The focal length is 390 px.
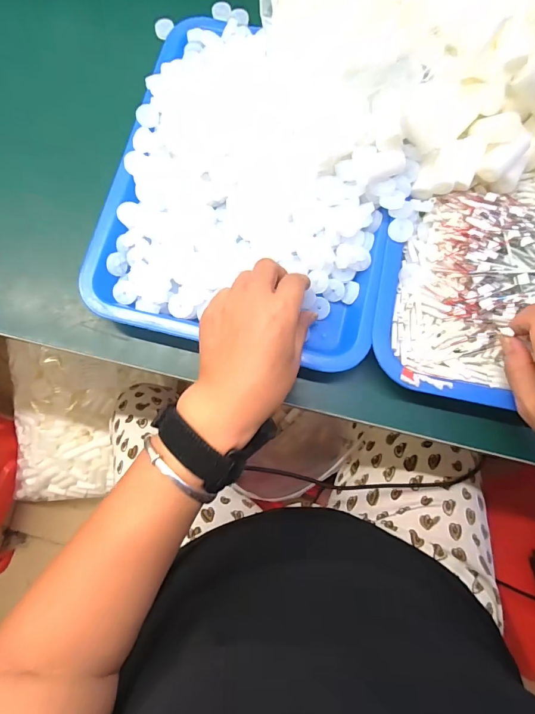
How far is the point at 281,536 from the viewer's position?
0.422 m

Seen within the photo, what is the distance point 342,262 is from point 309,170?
0.284ft

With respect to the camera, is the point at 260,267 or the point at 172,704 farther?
the point at 260,267

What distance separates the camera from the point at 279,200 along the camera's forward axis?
0.353 metres

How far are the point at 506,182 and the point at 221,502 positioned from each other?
48.2 cm

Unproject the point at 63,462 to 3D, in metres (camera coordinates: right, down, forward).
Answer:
(-0.465, 0.241, 0.880)

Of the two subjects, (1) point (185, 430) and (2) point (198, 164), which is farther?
(2) point (198, 164)

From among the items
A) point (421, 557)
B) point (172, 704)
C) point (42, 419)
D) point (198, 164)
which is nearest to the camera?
point (172, 704)

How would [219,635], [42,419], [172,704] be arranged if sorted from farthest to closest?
[42,419]
[219,635]
[172,704]

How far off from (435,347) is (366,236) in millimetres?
117

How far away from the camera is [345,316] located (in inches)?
14.20

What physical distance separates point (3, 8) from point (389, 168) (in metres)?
0.508

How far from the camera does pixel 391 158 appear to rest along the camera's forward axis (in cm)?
32.5

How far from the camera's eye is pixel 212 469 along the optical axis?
0.832 ft

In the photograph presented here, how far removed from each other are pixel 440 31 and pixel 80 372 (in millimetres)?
820

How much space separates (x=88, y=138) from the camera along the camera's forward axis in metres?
0.472

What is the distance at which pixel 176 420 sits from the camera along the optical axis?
10.43 inches

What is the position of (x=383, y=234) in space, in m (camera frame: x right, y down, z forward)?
(0.104, -0.110, 0.348)

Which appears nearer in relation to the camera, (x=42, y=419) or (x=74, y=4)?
(x=74, y=4)

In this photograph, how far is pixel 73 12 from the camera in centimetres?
48.2

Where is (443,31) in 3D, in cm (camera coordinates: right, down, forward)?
(14.9, -27.4, 32.6)

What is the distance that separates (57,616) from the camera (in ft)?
0.761

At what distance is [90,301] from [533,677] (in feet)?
2.492
